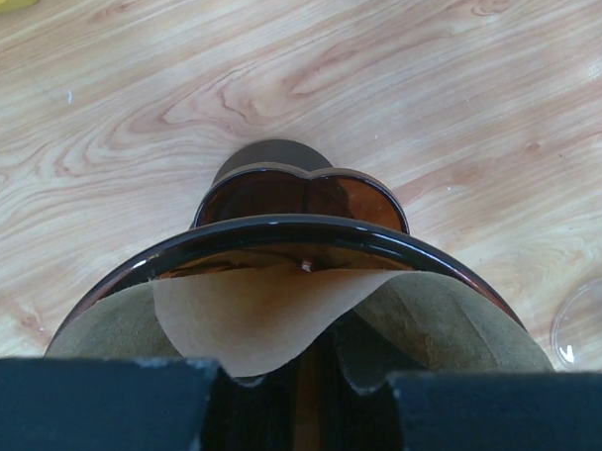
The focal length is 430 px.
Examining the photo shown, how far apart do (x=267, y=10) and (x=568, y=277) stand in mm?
283

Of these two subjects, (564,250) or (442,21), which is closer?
(442,21)

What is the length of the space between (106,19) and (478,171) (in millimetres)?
256

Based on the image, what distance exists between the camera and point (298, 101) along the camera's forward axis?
27.5 cm

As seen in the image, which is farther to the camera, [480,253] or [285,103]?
[480,253]

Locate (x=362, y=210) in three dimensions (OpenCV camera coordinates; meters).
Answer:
(0.022, -0.005, 0.153)

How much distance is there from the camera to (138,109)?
0.892 ft

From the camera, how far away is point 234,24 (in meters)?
0.263

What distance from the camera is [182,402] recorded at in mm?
32

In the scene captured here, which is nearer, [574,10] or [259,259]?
[259,259]

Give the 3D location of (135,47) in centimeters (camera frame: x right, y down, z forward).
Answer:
(-10.1, -10.8, 26.4)

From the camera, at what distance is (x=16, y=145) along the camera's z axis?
0.273m

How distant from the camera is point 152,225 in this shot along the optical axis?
28.9 centimetres

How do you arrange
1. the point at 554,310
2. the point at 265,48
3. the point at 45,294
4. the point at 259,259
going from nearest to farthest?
1. the point at 259,259
2. the point at 265,48
3. the point at 45,294
4. the point at 554,310

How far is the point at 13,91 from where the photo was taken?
0.266 metres

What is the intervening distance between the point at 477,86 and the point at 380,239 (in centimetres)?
21.1

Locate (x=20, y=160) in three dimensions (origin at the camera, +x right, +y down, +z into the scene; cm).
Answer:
(-17.9, -4.1, 27.5)

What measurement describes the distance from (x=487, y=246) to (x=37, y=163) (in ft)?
1.013

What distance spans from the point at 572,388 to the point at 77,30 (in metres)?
0.305

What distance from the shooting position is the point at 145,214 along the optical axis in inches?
11.29

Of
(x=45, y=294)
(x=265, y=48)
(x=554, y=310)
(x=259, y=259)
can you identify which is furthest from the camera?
(x=554, y=310)

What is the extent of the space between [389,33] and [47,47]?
0.210 m

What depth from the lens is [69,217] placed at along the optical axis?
11.22 inches
